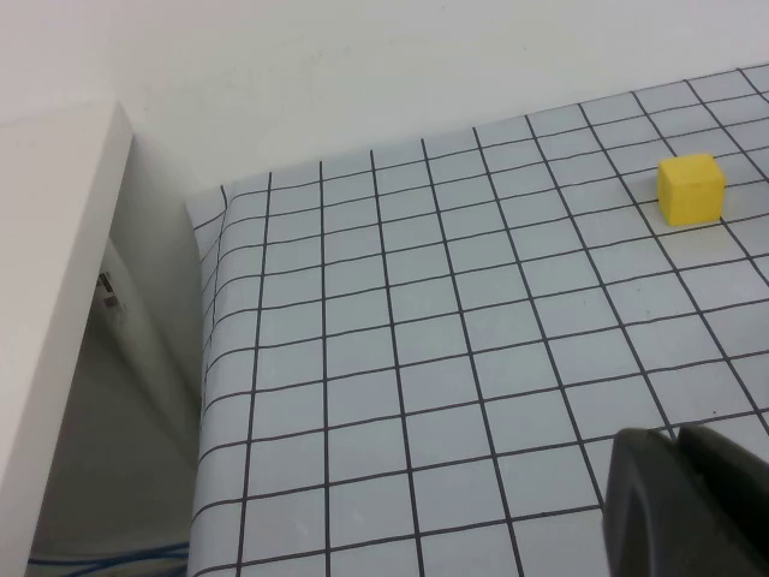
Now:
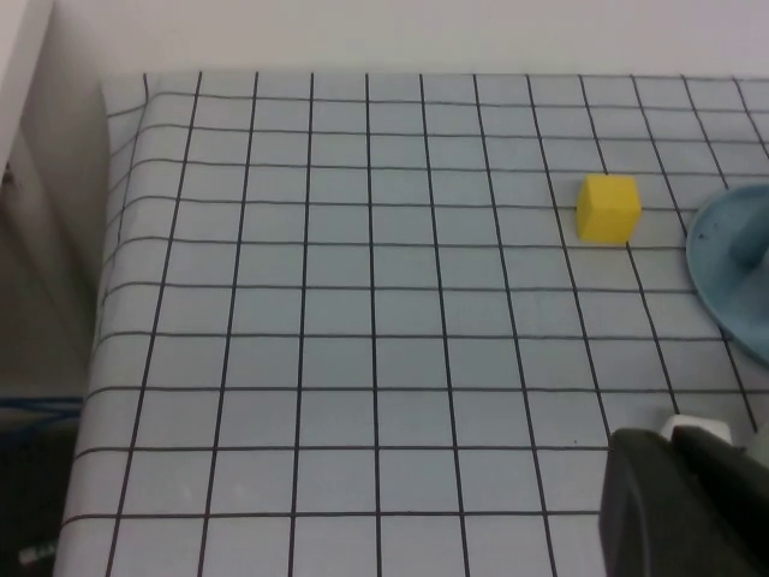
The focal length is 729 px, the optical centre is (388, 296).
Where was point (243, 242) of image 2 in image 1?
[327, 298]
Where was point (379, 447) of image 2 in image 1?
[496, 456]
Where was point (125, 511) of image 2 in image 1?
[244, 558]
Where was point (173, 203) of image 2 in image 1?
[258, 280]
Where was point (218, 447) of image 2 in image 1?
[329, 483]
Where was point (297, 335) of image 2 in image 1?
[393, 367]
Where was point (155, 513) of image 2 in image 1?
[275, 556]
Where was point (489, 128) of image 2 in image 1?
[550, 153]
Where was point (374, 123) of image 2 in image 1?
[436, 175]
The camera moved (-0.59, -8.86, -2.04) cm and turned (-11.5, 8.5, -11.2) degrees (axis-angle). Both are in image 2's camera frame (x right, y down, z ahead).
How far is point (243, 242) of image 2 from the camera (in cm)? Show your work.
Same point in image 1: (327, 298)
Lens distortion: small
Without the rotation = (327, 298) rotated by (11.5, -8.5, 11.2) degrees = (229, 125)
Shift in y = 125 - 242 = -117 px
Pixels from centre = 125 - 296 = -171 px
Depth = (focal length * move down - pixels from centre * move ahead) / shift = (729 * (-8.86) - (-171) * (-2.04)) / (-117) = (-6458.94 - 348.84) / (-117) = -6807.78 / (-117) = 58.2 cm
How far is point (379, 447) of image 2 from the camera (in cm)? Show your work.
Same point in image 1: (496, 456)
Lens distortion: small
Without the rotation = (496, 456) rotated by (11.5, -8.5, 11.2) degrees = (368, 314)
Shift in y = 314 - 447 = -133 px
Pixels from centre = 314 - 296 = 18 px
Depth = (focal length * move down - pixels from centre * move ahead) / shift = (729 * (-8.86) - 18 * (-2.04)) / (-133) = (-6458.94 - (-36.72)) / (-133) = -6422.22 / (-133) = 48.3 cm
